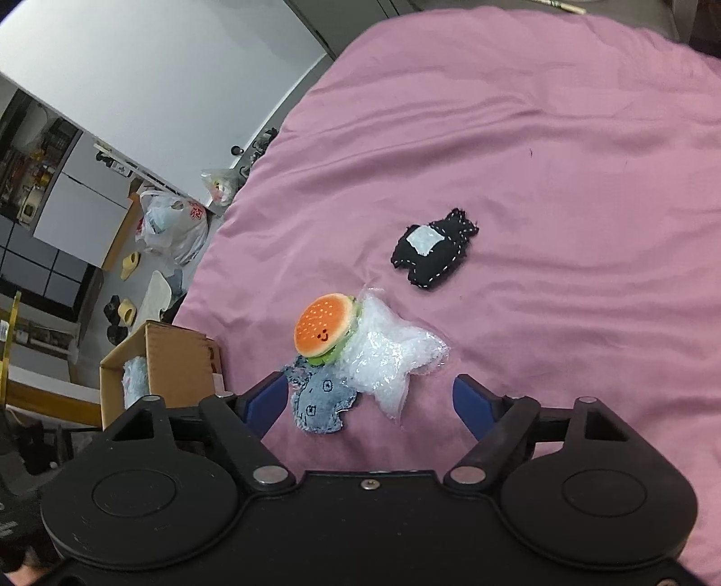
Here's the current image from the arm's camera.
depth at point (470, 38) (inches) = 11.5
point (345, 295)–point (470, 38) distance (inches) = 12.9
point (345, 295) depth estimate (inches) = 10.3
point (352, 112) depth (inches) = 13.5
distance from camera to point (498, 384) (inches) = 7.5
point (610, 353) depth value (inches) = 6.1
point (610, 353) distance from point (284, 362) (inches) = 10.0
